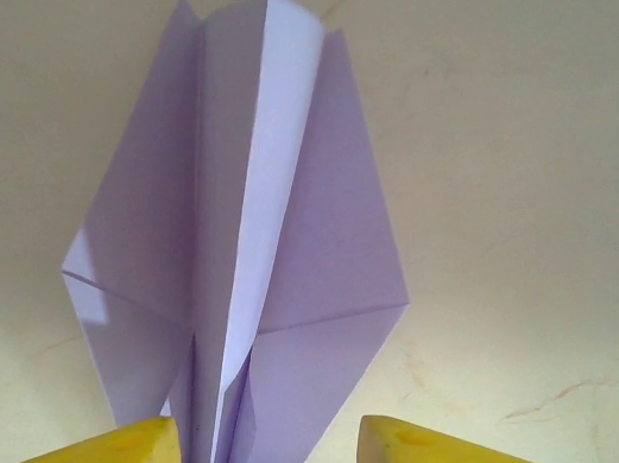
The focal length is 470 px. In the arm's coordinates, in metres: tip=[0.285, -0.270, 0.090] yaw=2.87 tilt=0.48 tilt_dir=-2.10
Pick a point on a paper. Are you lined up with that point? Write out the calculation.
Paper: pixel (206, 317)
Spot straight below the gripper: (241, 369)
Offset right in the image ≈ -0.012 m
Offset up in the image ≈ 0.021 m
Image right, in the arm's axes = (cos(yaw), sin(yaw)) = (cos(2.87), sin(2.87)) = (-0.963, 0.268)
Image up, in the arm's axes = (-sin(yaw), cos(yaw)) = (-0.268, -0.963)
Move = offset right × image right + offset up × image up = -0.012 × (-0.963, 0.268) + 0.021 × (-0.268, -0.963) = (0.006, -0.023) m
New position = tip + move = (0.285, -0.270) + (0.006, -0.023) = (0.291, -0.293) m
Length of the move = √(0.006² + (-0.023)²) = 0.024 m
Lined up (within 0.02 m)? 0.024 ≥ 0.02, so no
